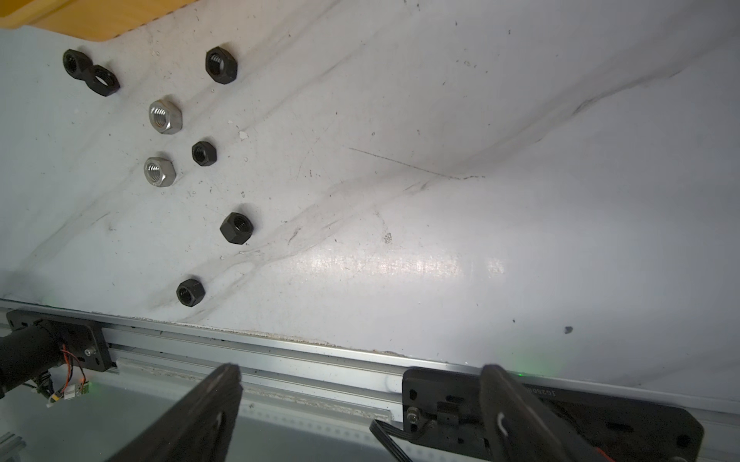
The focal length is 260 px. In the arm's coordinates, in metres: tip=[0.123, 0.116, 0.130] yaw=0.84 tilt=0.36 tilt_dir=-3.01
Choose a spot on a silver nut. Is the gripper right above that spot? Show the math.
Silver nut: at (165, 116)
Where the gripper would land: (403, 264)
Error right in the picture ≈ -0.207 m
Error up in the picture ≈ 0.108 m
Picture right, in the arm's axes = (cos(yaw), sin(yaw)) = (cos(0.84), sin(0.84)) = (0.667, 0.745)
Picture up, in the arm's axes = (-sin(yaw), cos(yaw)) = (-0.745, 0.667)
Move = error right × picture right + error up × picture up = -0.207 × (0.667, 0.745) + 0.108 × (-0.745, 0.667) = (-0.219, -0.082) m
Goal = tip + move = (0.123, 0.116) + (-0.219, -0.082) = (-0.096, 0.034) m
Length of the move = √((-0.219)² + (-0.082)²) = 0.234 m
Lined up (within 0.02 m)? 0.234 ≥ 0.02, so no
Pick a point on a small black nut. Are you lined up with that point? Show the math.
Small black nut: at (204, 151)
Where the gripper would land: (403, 264)
Error right in the picture ≈ -0.173 m
Error up in the picture ≈ 0.081 m
Picture right, in the arm's axes = (cos(yaw), sin(yaw)) = (cos(0.84), sin(0.84)) = (0.667, 0.745)
Picture up, in the arm's axes = (-sin(yaw), cos(yaw)) = (-0.745, 0.667)
Move = error right × picture right + error up × picture up = -0.173 × (0.667, 0.745) + 0.081 × (-0.745, 0.667) = (-0.176, -0.075) m
Goal = tip + move = (0.123, 0.116) + (-0.176, -0.075) = (-0.053, 0.041) m
Length of the move = √((-0.176)² + (-0.075)²) = 0.191 m
Lined up (within 0.02 m)? 0.191 ≥ 0.02, so no
